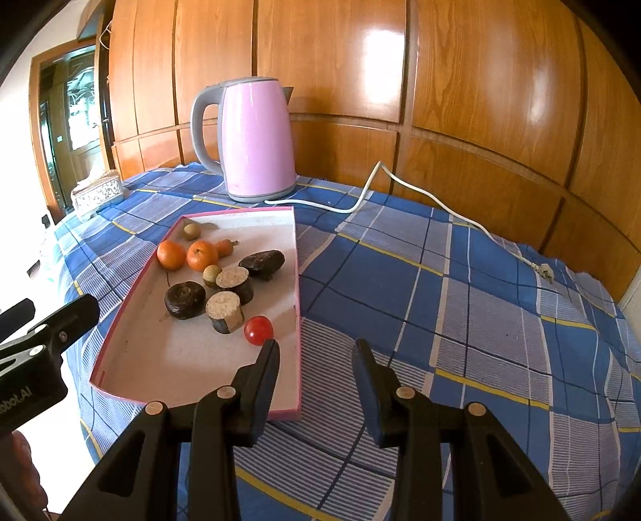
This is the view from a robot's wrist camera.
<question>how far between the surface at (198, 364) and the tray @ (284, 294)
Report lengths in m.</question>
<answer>0.11 metres</answer>
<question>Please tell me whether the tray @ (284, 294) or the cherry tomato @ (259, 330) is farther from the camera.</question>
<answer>the tray</answer>
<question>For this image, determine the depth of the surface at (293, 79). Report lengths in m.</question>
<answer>0.43 metres</answer>
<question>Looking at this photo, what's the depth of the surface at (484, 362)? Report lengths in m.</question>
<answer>0.20 metres</answer>
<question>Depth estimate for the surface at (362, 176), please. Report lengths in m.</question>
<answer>0.51 metres</answer>
